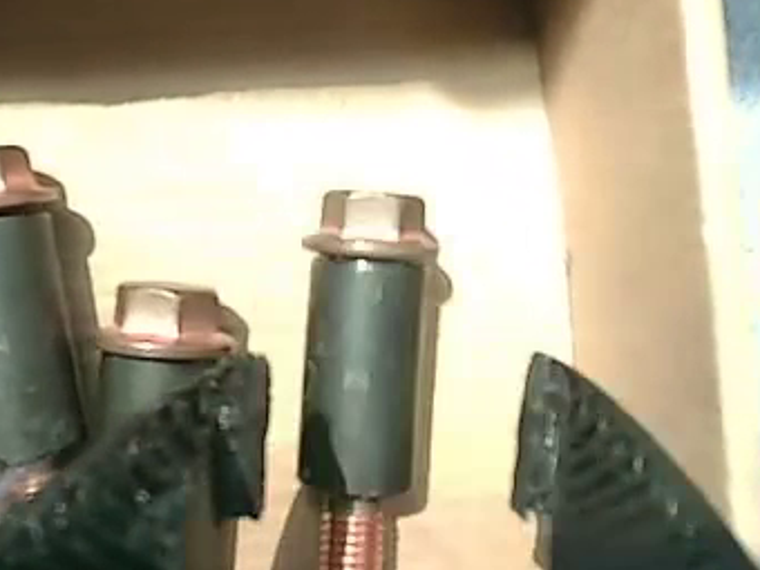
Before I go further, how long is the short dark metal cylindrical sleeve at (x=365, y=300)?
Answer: Roughly 0.034 m.
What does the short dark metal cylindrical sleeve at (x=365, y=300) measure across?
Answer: Roughly 0.016 m.
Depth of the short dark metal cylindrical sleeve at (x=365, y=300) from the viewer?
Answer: Roughly 0.145 m.
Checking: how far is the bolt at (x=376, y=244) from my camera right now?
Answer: Roughly 0.145 m.
